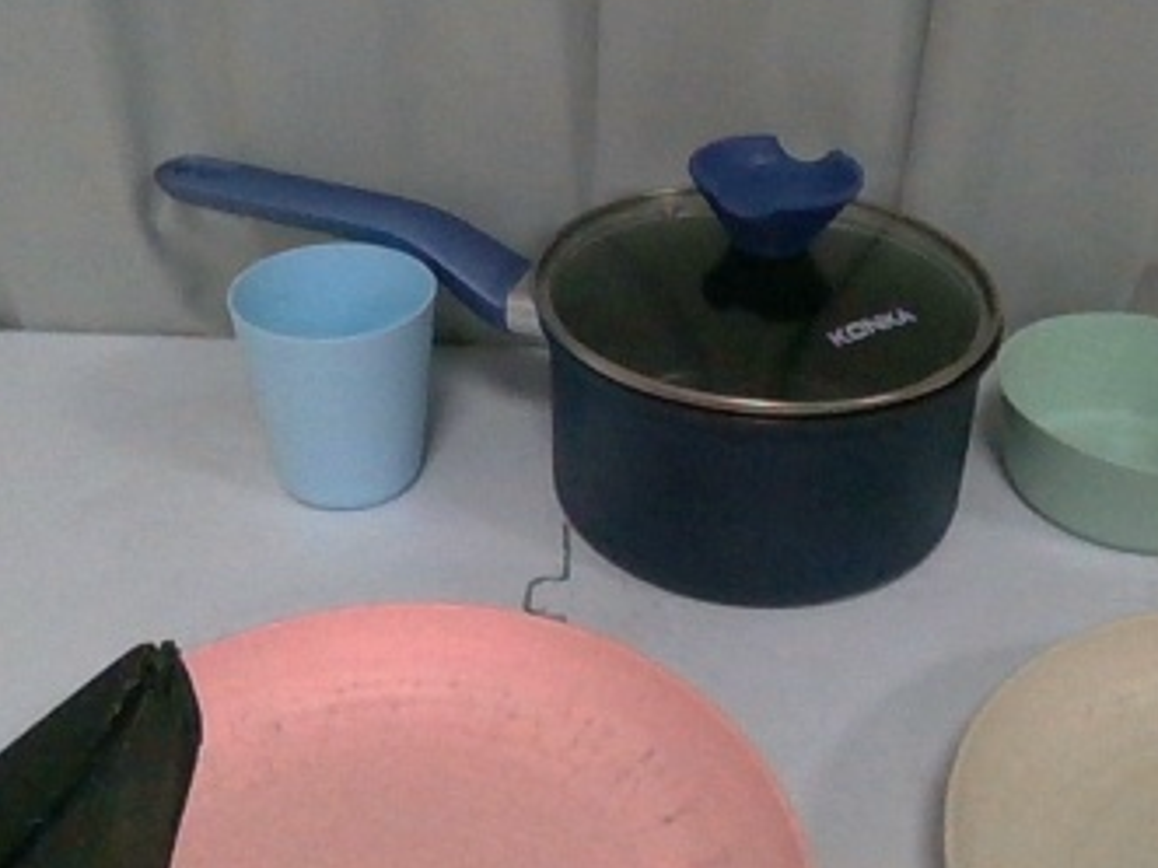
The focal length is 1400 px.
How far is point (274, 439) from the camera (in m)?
0.528
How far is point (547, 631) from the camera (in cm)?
44.2
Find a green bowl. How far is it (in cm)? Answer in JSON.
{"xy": [1149, 439], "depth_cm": 58.8}
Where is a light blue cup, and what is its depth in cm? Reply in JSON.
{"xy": [372, 386], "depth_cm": 50.8}
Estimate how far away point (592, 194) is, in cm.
58.2
